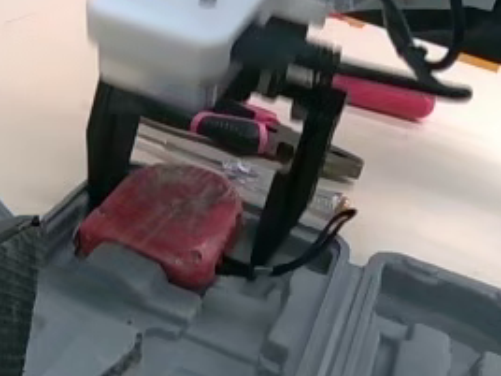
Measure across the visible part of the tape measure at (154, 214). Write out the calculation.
Actual size ≈ 5.6 cm
Edge pixels: (104, 198), (233, 240)
Size in pixels = √((233 − 104)² + (240 − 198)²) = 136 px
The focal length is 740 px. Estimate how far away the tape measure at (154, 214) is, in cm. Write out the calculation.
Depth = focal length × actual size / size in pixels = 740 × 5.6 / 136 = 30.5 cm
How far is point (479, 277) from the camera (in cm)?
34.5
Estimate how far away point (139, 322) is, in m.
0.259
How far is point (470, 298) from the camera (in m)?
0.309
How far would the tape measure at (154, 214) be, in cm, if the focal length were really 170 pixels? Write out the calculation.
Depth = focal length × actual size / size in pixels = 170 × 5.6 / 136 = 7.0 cm
